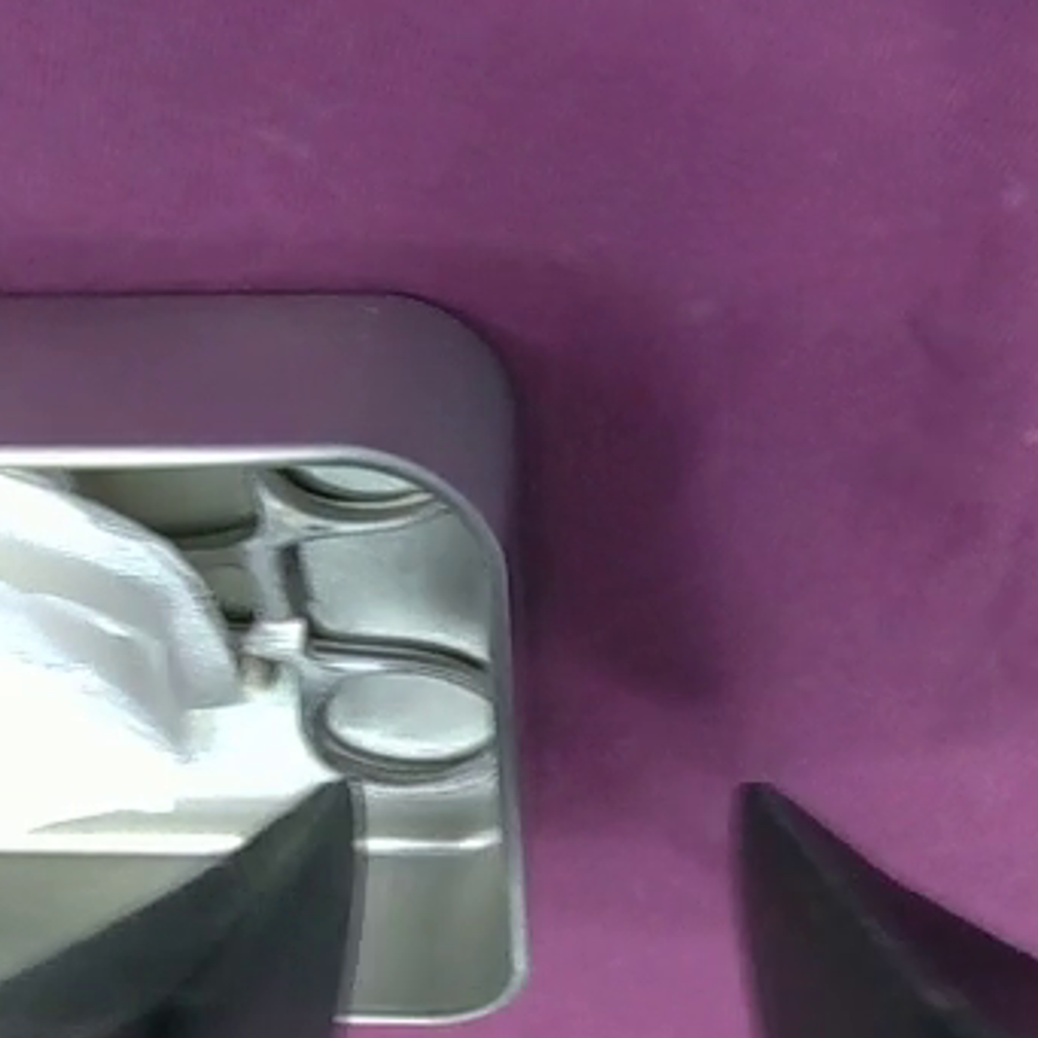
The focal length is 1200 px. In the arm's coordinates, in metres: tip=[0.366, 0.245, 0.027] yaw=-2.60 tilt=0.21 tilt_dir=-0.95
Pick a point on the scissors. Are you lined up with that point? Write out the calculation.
Scissors: at (360, 686)
Spot straight below the gripper: (548, 732)
Error right in the picture ≈ -0.025 m
Error up in the picture ≈ 0.009 m
Picture right, in the arm's axes = (cos(yaw), sin(yaw)) = (cos(-2.60), sin(-2.60)) = (-0.857, -0.516)
Picture up, in the arm's axes = (-sin(yaw), cos(yaw)) = (0.516, -0.857)
Move = error right * picture right + error up * picture up = -0.025 * (-0.857, -0.516) + 0.009 * (0.516, -0.857) = (0.026, 0.005) m
New position = tip + move = (0.366, 0.245) + (0.026, 0.005) = (0.392, 0.250) m
Length of the move = sqrt(0.026^2 + 0.005^2) = 0.026 m
Lined up (within 0.02 m)? 0.026 >= 0.02, so no
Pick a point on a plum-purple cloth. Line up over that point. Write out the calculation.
Plum-purple cloth: at (990, 299)
Spot straight below the gripper: (548, 732)
Error right in the picture ≈ 0.044 m
Error up in the picture ≈ 0.062 m
Picture right, in the arm's axes = (cos(yaw), sin(yaw)) = (cos(-2.60), sin(-2.60)) = (-0.857, -0.516)
Picture up, in the arm's axes = (-sin(yaw), cos(yaw)) = (0.516, -0.857)
Move = error right * picture right + error up * picture up = 0.044 * (-0.857, -0.516) + 0.062 * (0.516, -0.857) = (-0.006, -0.076) m
New position = tip + move = (0.366, 0.245) + (-0.006, -0.076) = (0.360, 0.169) m
Length of the move = sqrt((-0.006)^2 + (-0.076)^2) = 0.076 m
Lined up already (within 0.02 m)? 0.076 >= 0.02, so no
